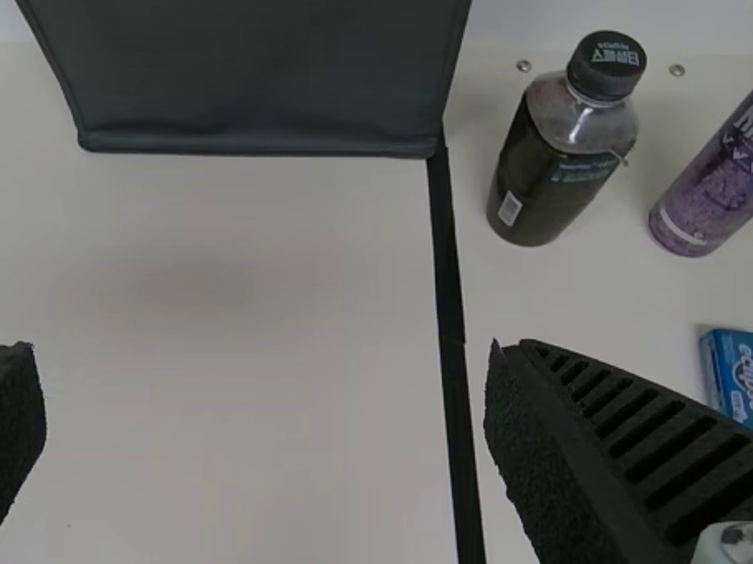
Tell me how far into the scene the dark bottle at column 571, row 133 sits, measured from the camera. I'd estimate 0.396 metres.
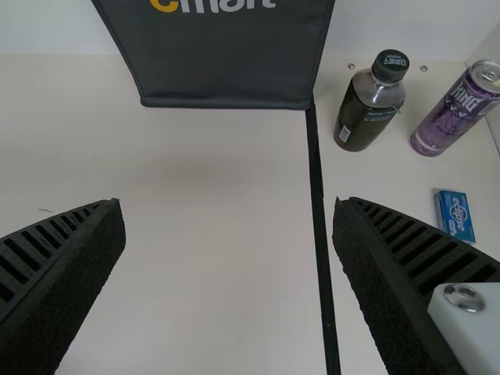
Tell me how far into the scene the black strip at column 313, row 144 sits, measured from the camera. I'd estimate 0.514 metres.
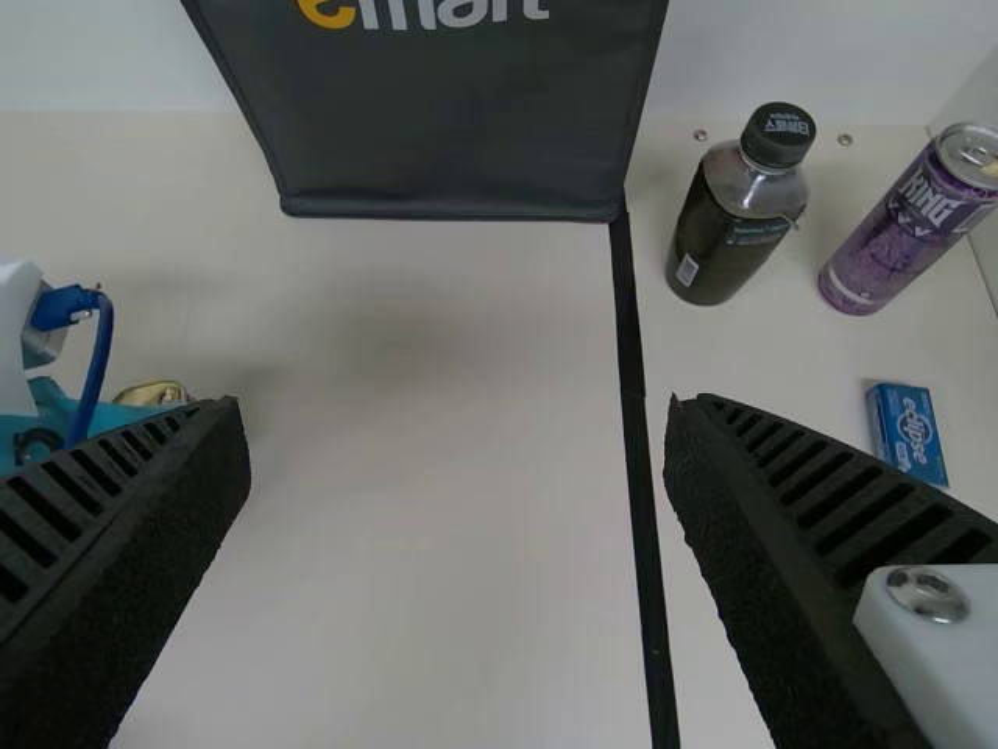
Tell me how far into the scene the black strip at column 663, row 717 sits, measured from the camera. I'd estimate 0.382 metres.
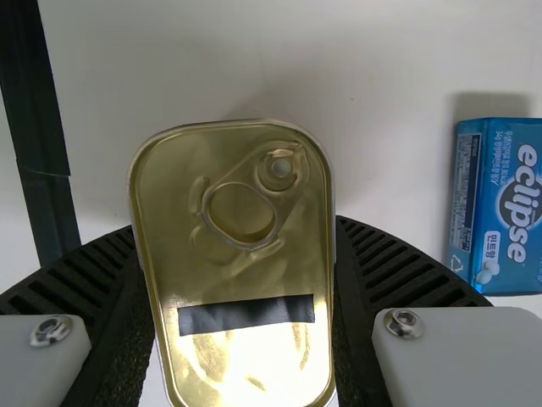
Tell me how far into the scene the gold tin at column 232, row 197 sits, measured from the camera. I'd estimate 0.088 metres.
